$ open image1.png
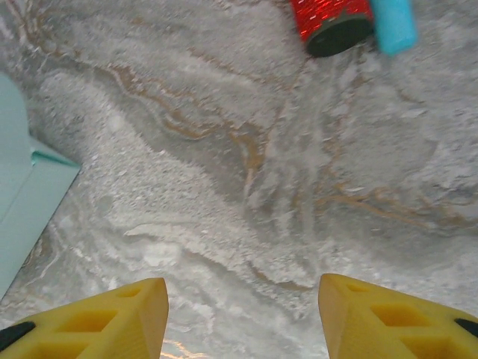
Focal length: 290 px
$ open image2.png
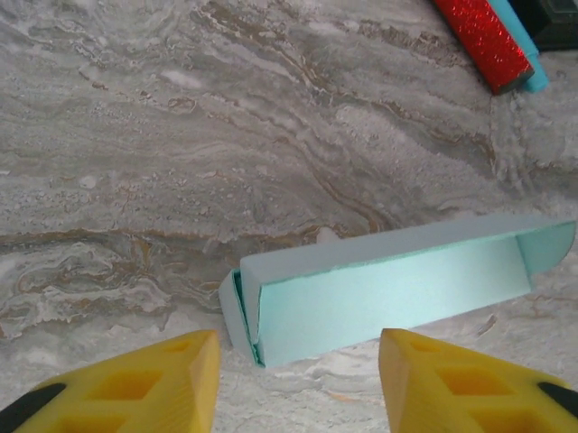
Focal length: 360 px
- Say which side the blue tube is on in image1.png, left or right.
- Right
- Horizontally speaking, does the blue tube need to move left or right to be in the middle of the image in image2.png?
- Left
